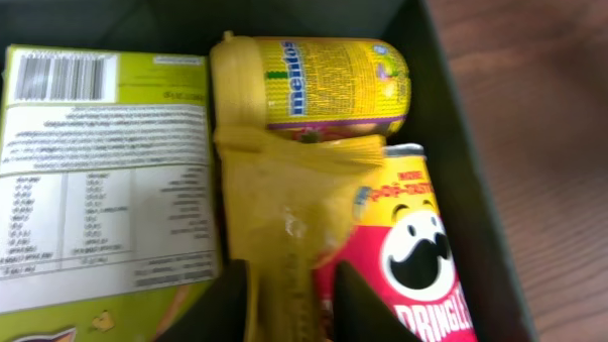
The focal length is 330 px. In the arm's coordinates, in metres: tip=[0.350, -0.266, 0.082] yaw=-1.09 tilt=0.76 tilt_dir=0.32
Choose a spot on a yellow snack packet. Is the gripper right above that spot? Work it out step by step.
Yellow snack packet: at (292, 181)
Where the gripper would land: (285, 276)
Gap right in the image ≈ 0.002 m
Gap up in the image ≈ 0.028 m
Image right, in the arm's axes = (cos(yaw), sin(yaw)) = (cos(-1.09), sin(-1.09)) = (0.462, -0.887)
Image up, in the arm's axes = (-sin(yaw), cos(yaw)) = (0.887, 0.462)
Move = gap right * image right + gap up * image up = 0.002 * (0.462, -0.887) + 0.028 * (0.887, 0.462) = (0.026, 0.011) m
New position = tip + move = (0.350, -0.266) + (0.026, 0.011) = (0.376, -0.255) m
Distance to move = sqrt(0.026^2 + 0.011^2) = 0.028 m
Lined up (within 0.02 m)? 0.028 >= 0.02, so no
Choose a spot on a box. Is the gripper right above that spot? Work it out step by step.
Box: at (165, 15)
Where the gripper would land: (285, 276)
Gap right in the image ≈ -0.047 m
Gap up in the image ≈ 0.099 m
Image right, in the arm's axes = (cos(yaw), sin(yaw)) = (cos(-1.09), sin(-1.09)) = (0.462, -0.887)
Image up, in the arm's axes = (-sin(yaw), cos(yaw)) = (0.887, 0.462)
Move = gap right * image right + gap up * image up = -0.047 * (0.462, -0.887) + 0.099 * (0.887, 0.462) = (0.066, 0.087) m
New position = tip + move = (0.350, -0.266) + (0.066, 0.087) = (0.416, -0.179) m
Distance to move = sqrt(0.066^2 + 0.087^2) = 0.109 m
Lined up (within 0.02 m)? 0.109 >= 0.02, so no
